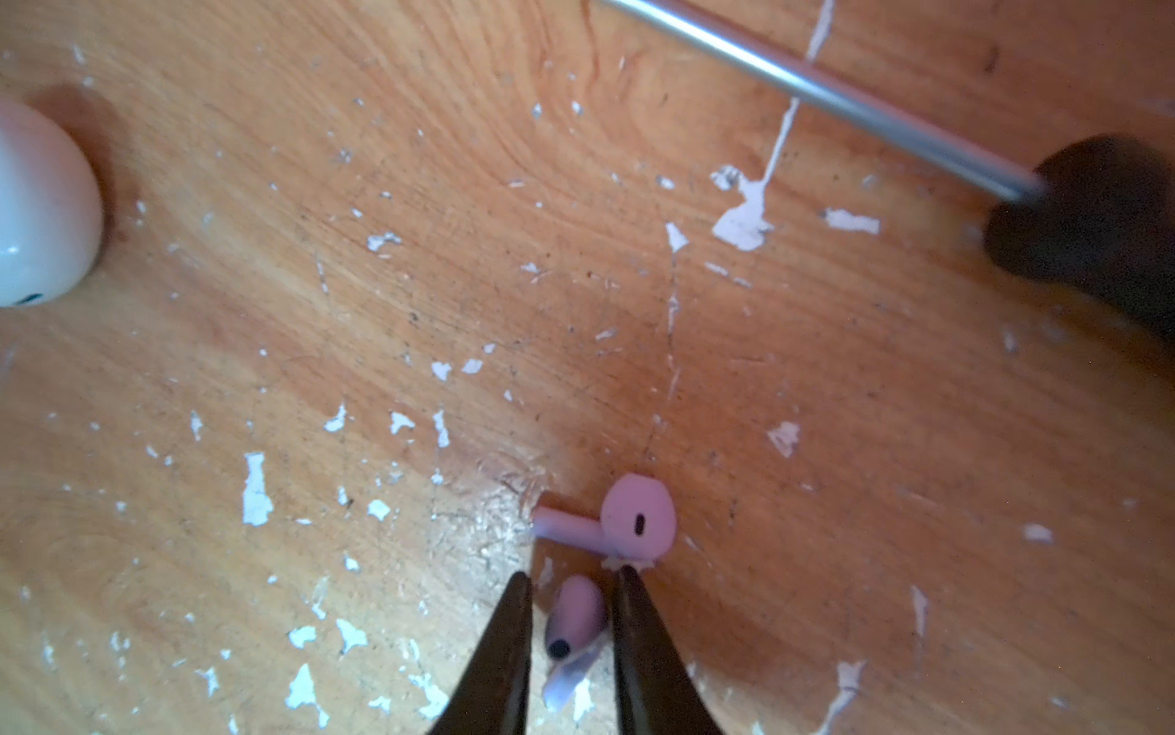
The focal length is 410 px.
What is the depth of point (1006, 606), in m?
0.084
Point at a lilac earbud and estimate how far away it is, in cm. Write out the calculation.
Pixel: (577, 621)
Edge pixels: (551, 611), (603, 630)
Apparent size = √((603 − 551)² + (630 − 611)²) = 55 px
Actual size ≈ 1.2 cm
Depth = focal length × actual size / apparent size = 410 × 1.2 / 55 = 8.9 cm
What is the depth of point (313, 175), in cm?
10.3
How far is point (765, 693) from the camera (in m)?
0.094
